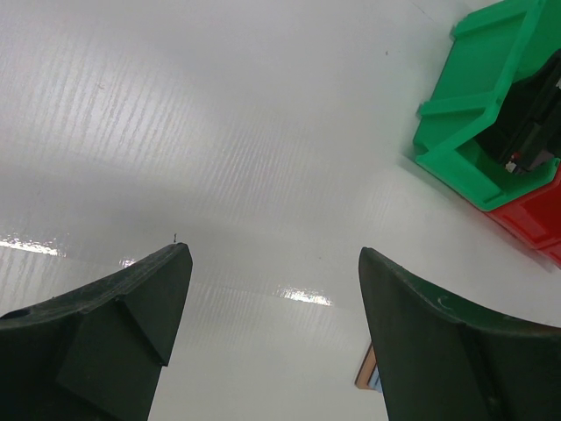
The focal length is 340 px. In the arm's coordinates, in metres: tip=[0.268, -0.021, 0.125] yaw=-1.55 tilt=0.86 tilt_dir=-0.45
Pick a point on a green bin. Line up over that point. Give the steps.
Green bin: pixel (505, 41)
Where the gripper would land: (206, 215)
Error right in the image ≈ 0.247 m
Error up in the image ≈ 0.142 m
Image right, in the arm's axes = (cos(yaw), sin(yaw)) = (cos(-1.55), sin(-1.55)) = (0.021, -1.000)
Image up, in the arm's axes = (-sin(yaw), cos(yaw)) = (1.000, 0.021)
Move = error right × image right + error up × image up = 0.247 × (0.021, -1.000) + 0.142 × (1.000, 0.021) = (0.147, -0.244) m
Goal = tip + move = (0.268, -0.021) + (0.147, -0.244) = (0.415, -0.265) m
Distance to move = √(0.147² + (-0.244)²) = 0.285 m
Lined up already (within 0.02 m)? 0.285 ≥ 0.02, so no
